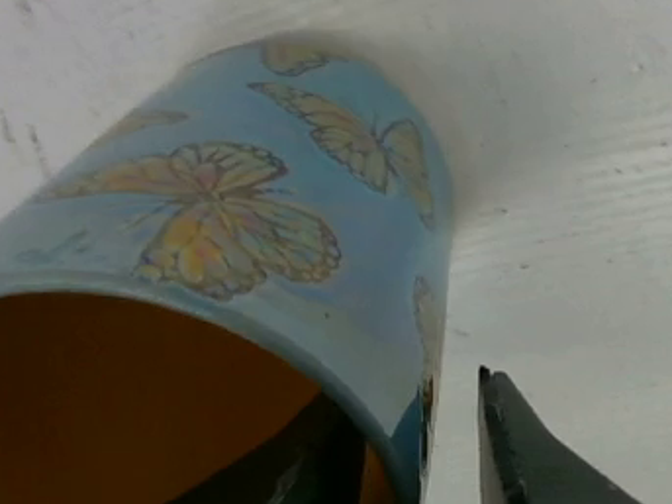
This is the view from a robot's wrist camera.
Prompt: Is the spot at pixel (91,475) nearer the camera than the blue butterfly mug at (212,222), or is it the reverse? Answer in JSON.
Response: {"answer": "blue butterfly mug at (212,222)"}

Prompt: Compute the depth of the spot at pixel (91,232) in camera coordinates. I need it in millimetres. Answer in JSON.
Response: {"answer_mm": 102}

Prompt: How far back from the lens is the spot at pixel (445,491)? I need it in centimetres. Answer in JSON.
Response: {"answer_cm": 25.1}

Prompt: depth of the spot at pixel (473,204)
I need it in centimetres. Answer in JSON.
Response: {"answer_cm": 20.6}

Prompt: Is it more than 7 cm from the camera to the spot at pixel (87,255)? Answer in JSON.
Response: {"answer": true}

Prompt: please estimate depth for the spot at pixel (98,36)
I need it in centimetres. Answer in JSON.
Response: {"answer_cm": 21.4}

